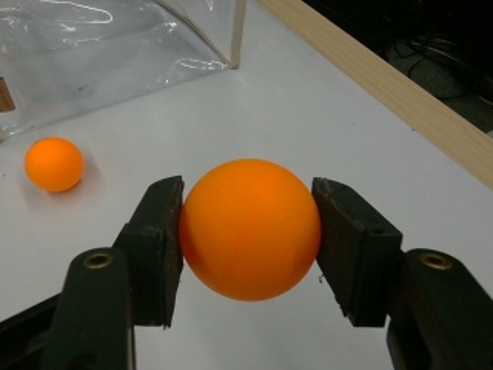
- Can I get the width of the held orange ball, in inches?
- 1.5 inches
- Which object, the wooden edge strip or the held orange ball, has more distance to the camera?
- the wooden edge strip
